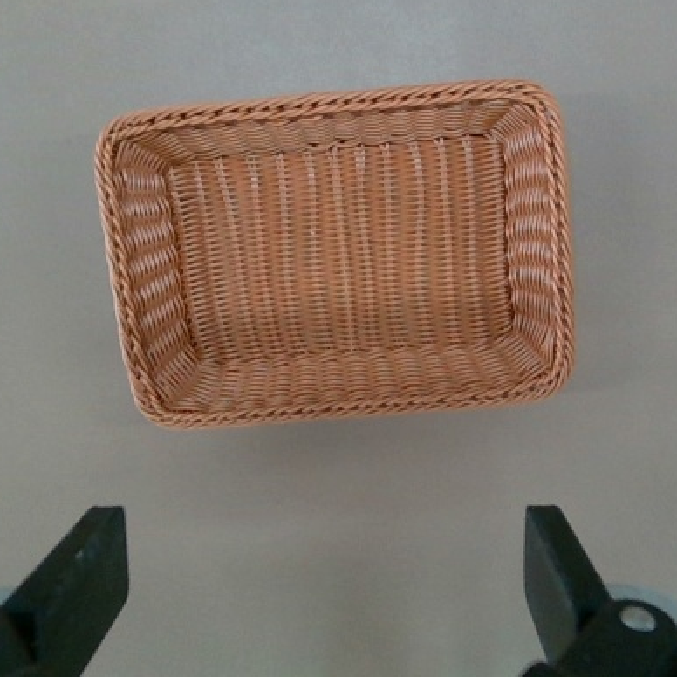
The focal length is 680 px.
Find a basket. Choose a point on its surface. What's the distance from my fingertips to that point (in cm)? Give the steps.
Where the fingertips would meet: pixel (327, 521), depth ≈ 16.4 cm
Basket: pixel (327, 253), depth ≈ 55.7 cm
Ahead = object depth - fingertip depth = 55.7 - 16.4 = 39.3 cm
Right of the fingertips ≈ -2.5 cm
Down from the fingertips ≈ -7.2 cm
Distance = sqrt(ahead^2 + right^2 + down^2) = sqrt(39.3^2 + (-2.5)^2 + (-7.2)^2) = 40.0 cm
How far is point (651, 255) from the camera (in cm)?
56.3
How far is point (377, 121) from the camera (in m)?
0.504
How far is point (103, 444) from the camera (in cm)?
58.9
